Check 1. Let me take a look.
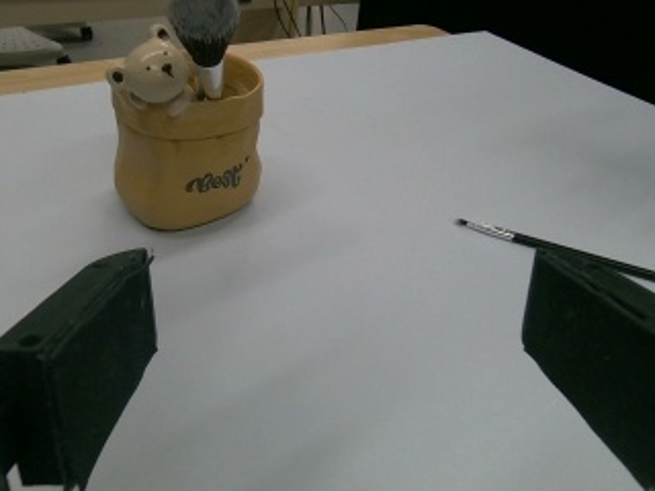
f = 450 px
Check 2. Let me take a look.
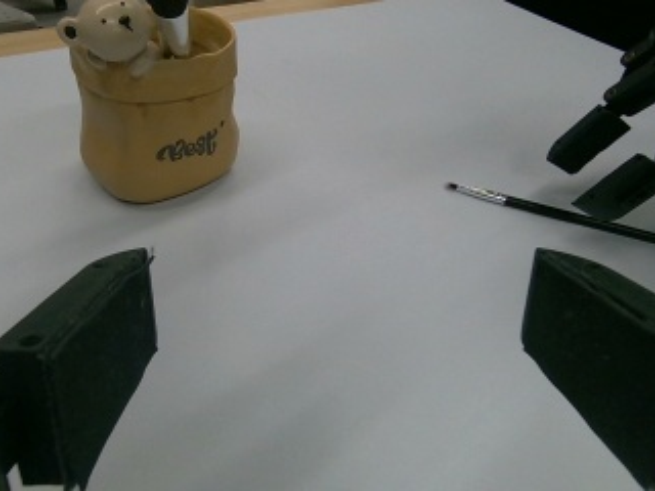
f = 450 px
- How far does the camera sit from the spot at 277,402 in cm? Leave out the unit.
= 17.2
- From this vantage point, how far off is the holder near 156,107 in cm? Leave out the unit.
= 19.8
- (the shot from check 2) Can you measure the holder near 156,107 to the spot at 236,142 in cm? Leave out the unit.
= 6.2
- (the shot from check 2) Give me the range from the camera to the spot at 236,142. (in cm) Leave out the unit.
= 25.3
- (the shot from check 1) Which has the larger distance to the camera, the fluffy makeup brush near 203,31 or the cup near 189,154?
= cup
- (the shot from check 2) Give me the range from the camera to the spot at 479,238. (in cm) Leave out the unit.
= 26.0
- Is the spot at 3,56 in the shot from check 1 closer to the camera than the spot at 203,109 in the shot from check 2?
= no
